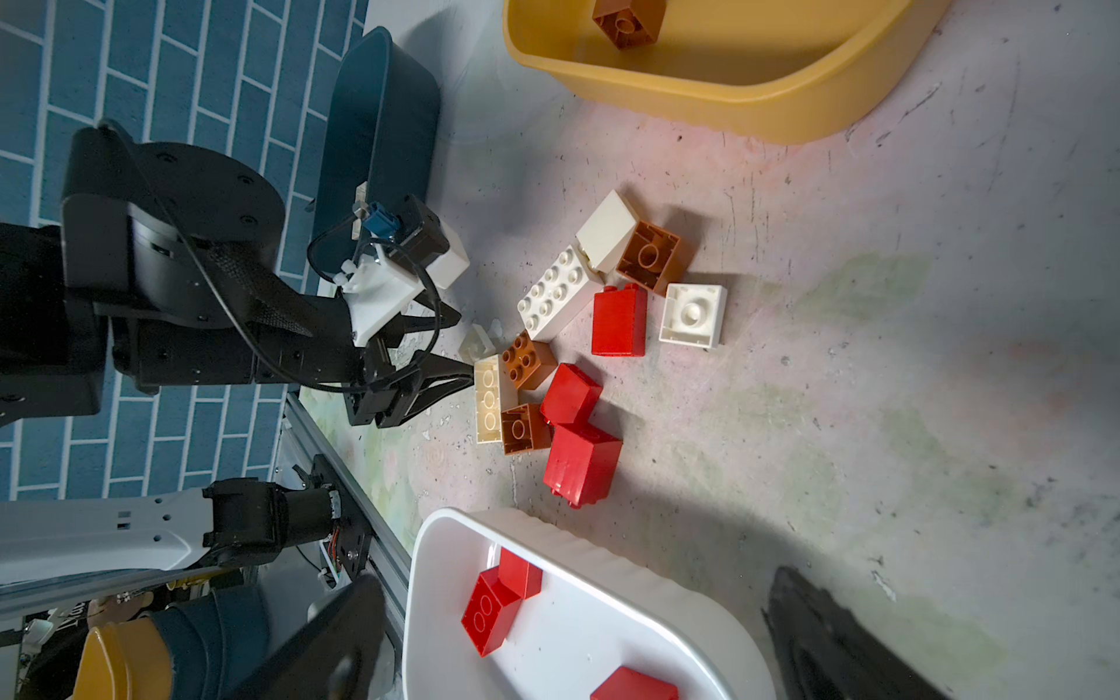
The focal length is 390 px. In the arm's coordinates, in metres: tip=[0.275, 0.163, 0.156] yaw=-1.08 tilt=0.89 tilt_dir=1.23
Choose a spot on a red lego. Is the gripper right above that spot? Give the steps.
Red lego: pixel (585, 450)
Spot straight below the gripper: (746, 498)
Gap right in the picture ~ -0.082 m
Gap up in the picture ~ 0.020 m
Picture right, in the arm's axes = (cos(yaw), sin(yaw)) = (cos(-1.08), sin(-1.08)) = (0.471, -0.882)
Picture up, in the arm's axes = (-sin(yaw), cos(yaw)) = (0.882, 0.471)
Move = gap right * picture right + gap up * picture up = -0.082 * (0.471, -0.882) + 0.020 * (0.882, 0.471) = (-0.021, 0.082) m
Target = tip + move = (0.275, 0.163) + (-0.021, 0.082) = (0.254, 0.245) m
Distance to move = sqrt((-0.021)**2 + 0.082**2) = 0.085 m
Lined up (within 0.02 m)? 0.085 >= 0.02, so no
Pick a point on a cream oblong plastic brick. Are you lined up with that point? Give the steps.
Cream oblong plastic brick: pixel (557, 297)
Spot straight below the gripper: (746, 498)
Gap right in the picture ~ -0.117 m
Gap up in the picture ~ 0.119 m
Picture right, in the arm's axes = (cos(yaw), sin(yaw)) = (cos(-1.08), sin(-1.08)) = (0.471, -0.882)
Picture up, in the arm's axes = (-sin(yaw), cos(yaw)) = (0.882, 0.471)
Move = gap right * picture right + gap up * picture up = -0.117 * (0.471, -0.882) + 0.119 * (0.882, 0.471) = (0.050, 0.159) m
Target = tip + move = (0.275, 0.163) + (0.050, 0.159) = (0.325, 0.322) m
Distance to move = sqrt(0.050**2 + 0.159**2) = 0.167 m
Lined up (within 0.02 m)? 0.167 >= 0.02, so no
